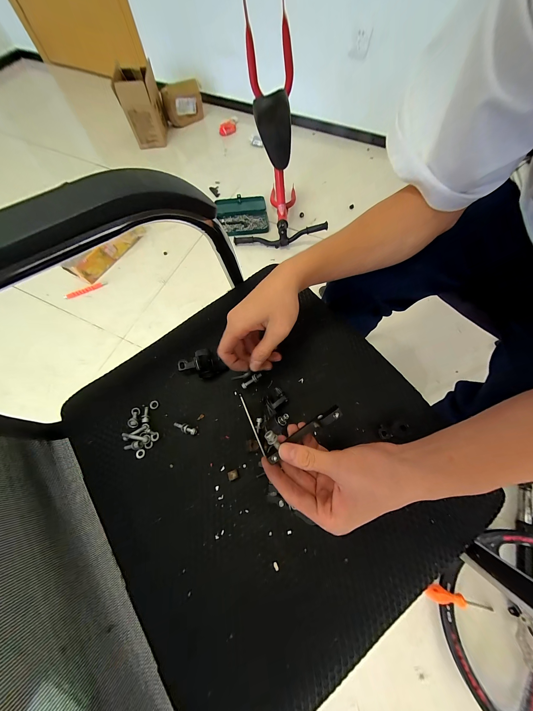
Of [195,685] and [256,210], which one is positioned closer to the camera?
[195,685]

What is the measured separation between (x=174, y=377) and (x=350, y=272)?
288 millimetres

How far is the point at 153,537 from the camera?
27.8 cm

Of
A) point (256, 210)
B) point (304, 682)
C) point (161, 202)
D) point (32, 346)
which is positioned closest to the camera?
point (161, 202)

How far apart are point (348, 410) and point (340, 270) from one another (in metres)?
0.189

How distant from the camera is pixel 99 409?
1.079 ft

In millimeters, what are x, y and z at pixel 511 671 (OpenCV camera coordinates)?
(579, 744, 537)

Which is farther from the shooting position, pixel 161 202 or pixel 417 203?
pixel 417 203

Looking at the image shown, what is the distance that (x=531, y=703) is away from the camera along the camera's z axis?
477 mm

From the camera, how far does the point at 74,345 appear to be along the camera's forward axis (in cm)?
84.3

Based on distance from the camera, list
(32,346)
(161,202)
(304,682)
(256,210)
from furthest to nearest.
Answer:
(256,210) → (32,346) → (304,682) → (161,202)

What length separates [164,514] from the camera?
0.939ft

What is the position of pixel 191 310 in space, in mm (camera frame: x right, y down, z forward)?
(-314, -187, 957)

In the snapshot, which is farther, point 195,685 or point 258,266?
point 258,266

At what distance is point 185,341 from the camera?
1.185 ft

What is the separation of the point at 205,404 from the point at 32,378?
93.7 centimetres

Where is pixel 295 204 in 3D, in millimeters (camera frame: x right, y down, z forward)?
(138, -718, 1080)

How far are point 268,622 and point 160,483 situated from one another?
7.54 inches

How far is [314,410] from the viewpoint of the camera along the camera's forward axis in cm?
32.3

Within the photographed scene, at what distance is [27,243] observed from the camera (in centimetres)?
17.4

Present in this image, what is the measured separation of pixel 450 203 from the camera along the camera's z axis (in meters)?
0.265

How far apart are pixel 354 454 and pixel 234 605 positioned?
0.225 meters

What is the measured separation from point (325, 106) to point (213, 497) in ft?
5.482
